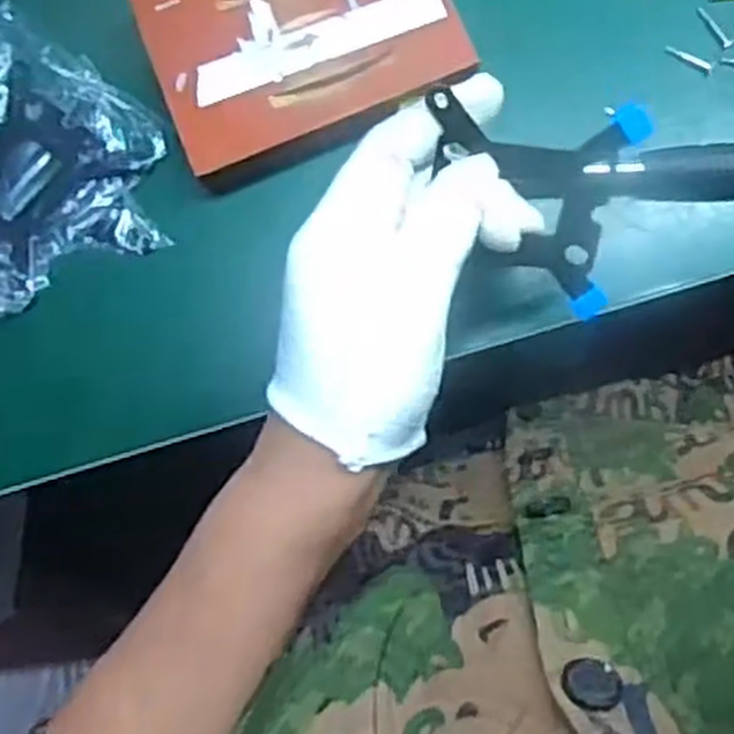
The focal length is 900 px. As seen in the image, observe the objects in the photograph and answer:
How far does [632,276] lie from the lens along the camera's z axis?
417 millimetres

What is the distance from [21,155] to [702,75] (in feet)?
1.079

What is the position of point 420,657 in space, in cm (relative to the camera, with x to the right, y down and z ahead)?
(2.0, 8.5, 30.4)

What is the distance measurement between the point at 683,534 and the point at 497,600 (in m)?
0.066

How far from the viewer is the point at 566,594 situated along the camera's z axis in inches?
12.01

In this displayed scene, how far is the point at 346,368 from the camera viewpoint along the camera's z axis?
0.322 metres

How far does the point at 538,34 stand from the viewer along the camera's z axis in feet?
1.364

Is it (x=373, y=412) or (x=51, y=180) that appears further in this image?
(x=51, y=180)

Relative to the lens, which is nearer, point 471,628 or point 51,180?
point 471,628

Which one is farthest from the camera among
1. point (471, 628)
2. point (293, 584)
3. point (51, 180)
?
point (51, 180)

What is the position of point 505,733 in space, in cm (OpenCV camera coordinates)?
(4.0, 9.5, 27.1)

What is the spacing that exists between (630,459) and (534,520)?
3.32 inches

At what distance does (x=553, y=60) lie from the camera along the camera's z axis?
41.2cm

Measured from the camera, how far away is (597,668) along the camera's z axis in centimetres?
27.5

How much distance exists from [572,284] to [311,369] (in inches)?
4.37

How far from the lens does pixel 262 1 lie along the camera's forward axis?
0.409m

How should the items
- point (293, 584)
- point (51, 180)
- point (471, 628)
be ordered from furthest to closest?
point (51, 180) > point (293, 584) > point (471, 628)

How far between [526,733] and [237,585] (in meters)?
0.124

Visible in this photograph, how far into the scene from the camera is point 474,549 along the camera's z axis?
343 millimetres

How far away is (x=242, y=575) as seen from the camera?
354mm

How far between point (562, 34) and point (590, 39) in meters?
0.014

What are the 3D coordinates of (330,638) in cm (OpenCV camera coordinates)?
(-0.8, 8.1, 31.7)
